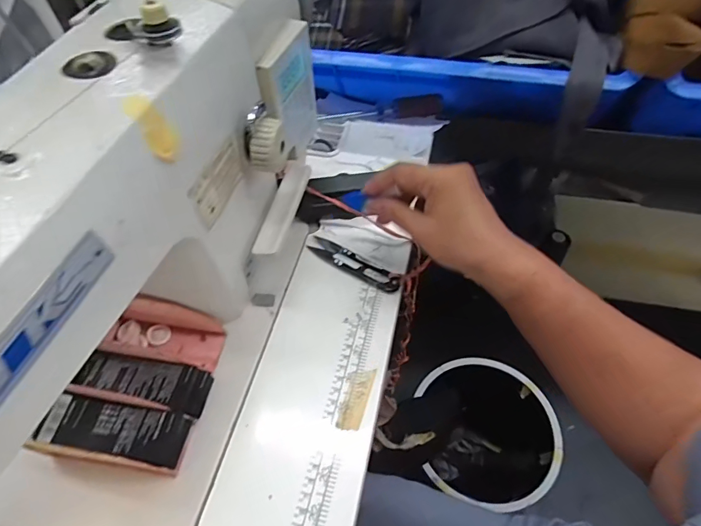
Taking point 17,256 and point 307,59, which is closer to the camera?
point 17,256

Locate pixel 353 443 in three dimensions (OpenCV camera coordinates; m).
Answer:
(0.002, 0.137, 0.331)

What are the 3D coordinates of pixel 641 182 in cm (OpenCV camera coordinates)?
(74.0, -20.4, 110.4)

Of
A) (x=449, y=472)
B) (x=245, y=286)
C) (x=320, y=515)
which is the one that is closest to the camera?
(x=320, y=515)

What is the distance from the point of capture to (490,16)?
0.534 m

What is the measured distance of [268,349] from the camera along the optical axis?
38.0 centimetres

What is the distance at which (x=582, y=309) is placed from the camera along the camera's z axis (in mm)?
338

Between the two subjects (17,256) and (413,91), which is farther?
(413,91)

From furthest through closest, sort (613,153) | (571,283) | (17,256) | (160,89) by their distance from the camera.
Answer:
(613,153)
(571,283)
(160,89)
(17,256)

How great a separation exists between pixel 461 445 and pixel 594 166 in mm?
831

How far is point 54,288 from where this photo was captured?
0.195 meters

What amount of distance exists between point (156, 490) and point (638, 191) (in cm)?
127.1

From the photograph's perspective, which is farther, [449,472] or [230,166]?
[449,472]

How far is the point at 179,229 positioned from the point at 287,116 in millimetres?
160

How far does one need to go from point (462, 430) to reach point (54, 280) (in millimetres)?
1020

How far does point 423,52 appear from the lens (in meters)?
0.590

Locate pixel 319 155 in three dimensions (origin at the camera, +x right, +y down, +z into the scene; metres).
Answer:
(-0.037, -0.126, 0.510)

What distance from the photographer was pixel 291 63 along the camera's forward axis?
1.218ft

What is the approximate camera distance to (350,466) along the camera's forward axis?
1.052 feet

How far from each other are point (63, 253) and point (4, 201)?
0.100 ft

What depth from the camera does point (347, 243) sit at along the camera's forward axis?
443 millimetres

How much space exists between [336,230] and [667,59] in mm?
390

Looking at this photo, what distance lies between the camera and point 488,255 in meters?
0.340
